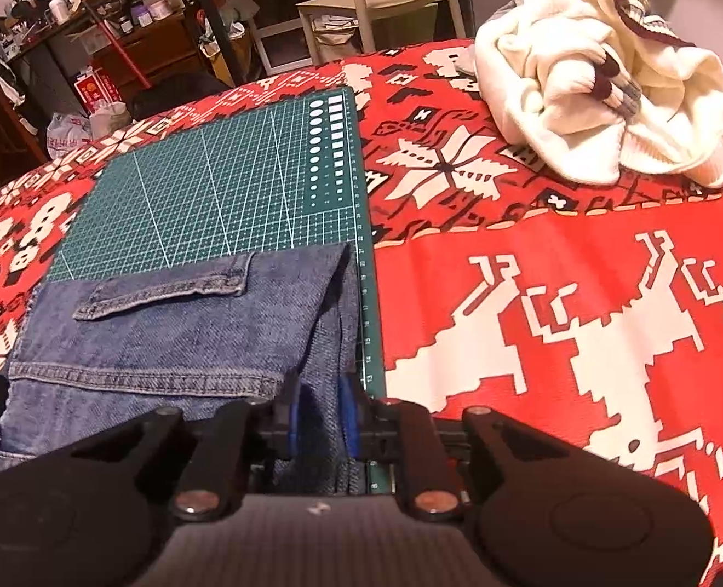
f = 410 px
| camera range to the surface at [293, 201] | 0.280 metres |
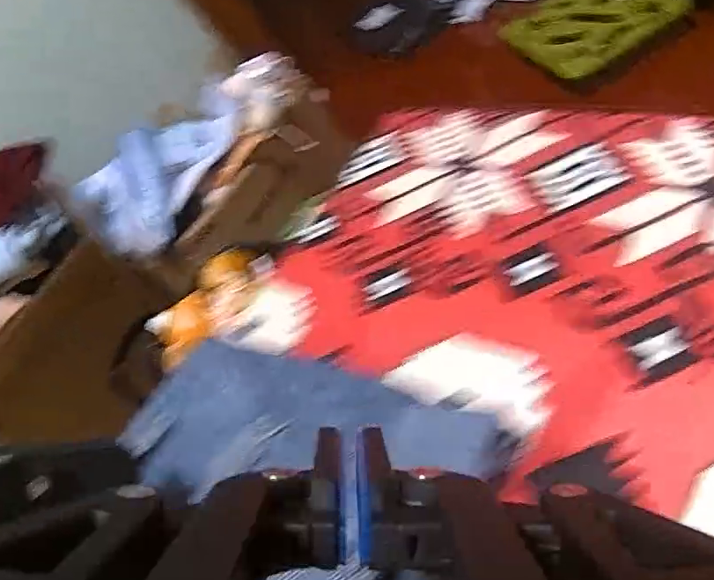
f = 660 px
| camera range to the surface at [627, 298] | 0.232 metres |
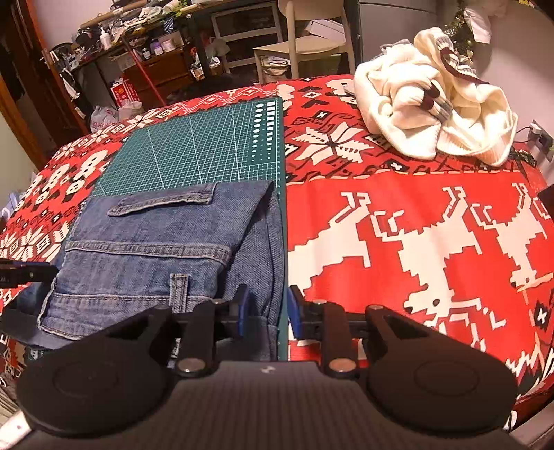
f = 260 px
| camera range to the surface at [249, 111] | 0.385 metres |
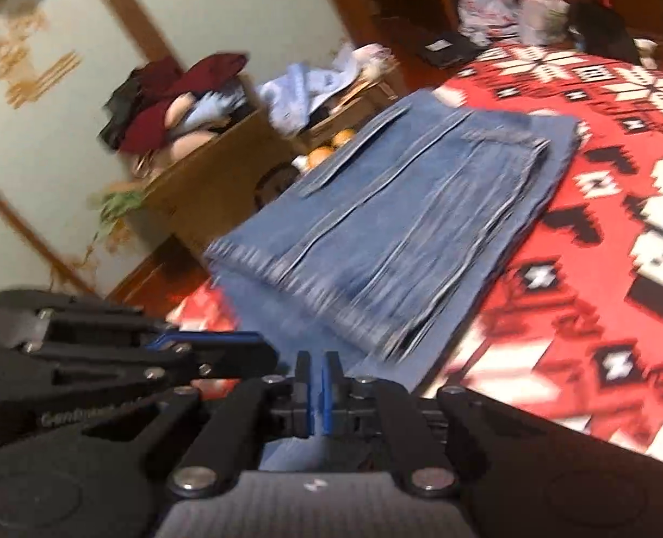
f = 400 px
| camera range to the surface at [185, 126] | 0.988 metres |
